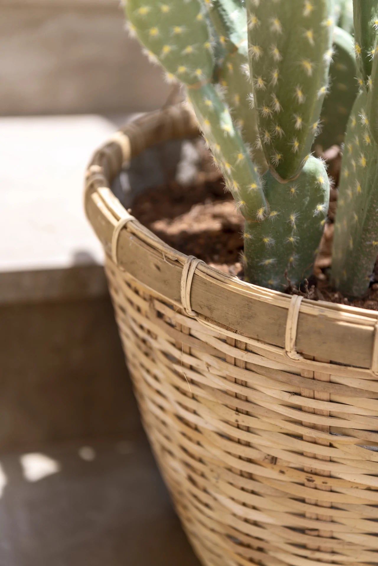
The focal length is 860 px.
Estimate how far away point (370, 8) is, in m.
0.513
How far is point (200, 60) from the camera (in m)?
0.537
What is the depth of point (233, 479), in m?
0.572
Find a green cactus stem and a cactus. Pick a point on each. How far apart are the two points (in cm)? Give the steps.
Green cactus stem: at (229, 151), depth ≈ 52.1 cm
Cactus: at (288, 227), depth ≈ 56.0 cm
Offset across the image ≈ 6.0 cm
Depth offset = 56.0 - 52.1 = 3.9 cm
Straight-line distance = √(offset across the image² + depth offset²) = √(6.0² + 3.9²) = 7.2 cm
